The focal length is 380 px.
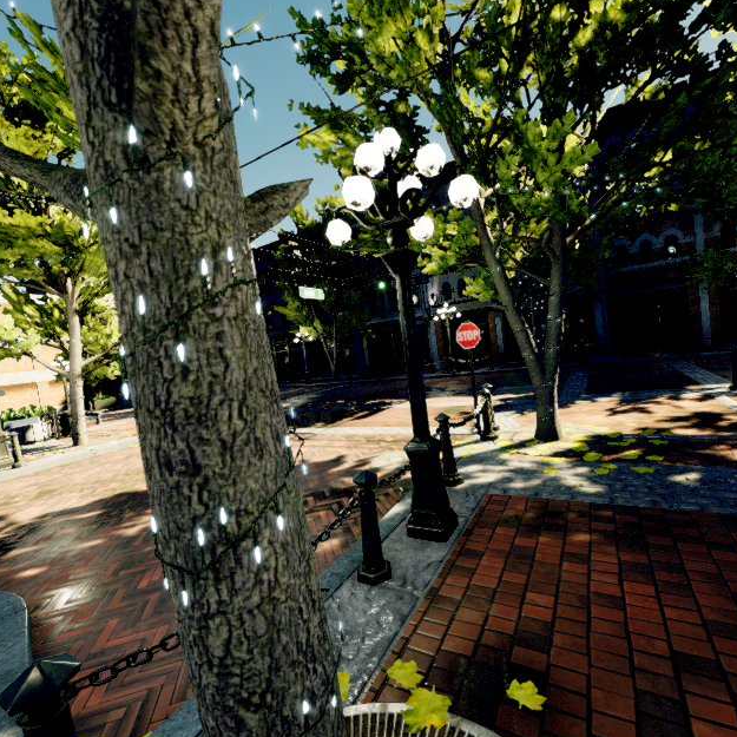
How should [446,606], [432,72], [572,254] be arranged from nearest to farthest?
[446,606] < [432,72] < [572,254]

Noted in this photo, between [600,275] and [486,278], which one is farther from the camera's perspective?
[600,275]

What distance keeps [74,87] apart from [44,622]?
4.21 metres

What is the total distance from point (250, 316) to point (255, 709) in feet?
2.64

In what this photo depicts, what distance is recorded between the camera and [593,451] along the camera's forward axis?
515 centimetres

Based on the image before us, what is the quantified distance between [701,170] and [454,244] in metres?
2.96

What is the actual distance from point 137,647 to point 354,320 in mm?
20316

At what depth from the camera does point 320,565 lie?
3481 millimetres

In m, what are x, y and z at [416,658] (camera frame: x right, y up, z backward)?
(0.28, -1.68, -2.17)

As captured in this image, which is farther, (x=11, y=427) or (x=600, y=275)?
(x=600, y=275)

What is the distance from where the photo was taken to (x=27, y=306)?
1085 centimetres

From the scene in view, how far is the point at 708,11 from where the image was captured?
4331 mm

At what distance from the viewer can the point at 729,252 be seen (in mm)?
14816

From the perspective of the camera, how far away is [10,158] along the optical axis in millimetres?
1282

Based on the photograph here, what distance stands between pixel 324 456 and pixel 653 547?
17.3ft

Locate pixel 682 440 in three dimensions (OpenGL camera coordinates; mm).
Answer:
(4374, -1005, -5219)

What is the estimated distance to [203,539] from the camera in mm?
734

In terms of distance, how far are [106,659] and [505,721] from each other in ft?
8.74

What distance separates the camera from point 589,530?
3.27 meters

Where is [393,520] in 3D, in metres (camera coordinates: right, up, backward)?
(0.25, -1.56, -3.85)

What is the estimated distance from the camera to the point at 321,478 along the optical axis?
19.6ft

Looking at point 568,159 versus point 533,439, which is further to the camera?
point 533,439

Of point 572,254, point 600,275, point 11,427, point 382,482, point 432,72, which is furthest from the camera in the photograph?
point 600,275
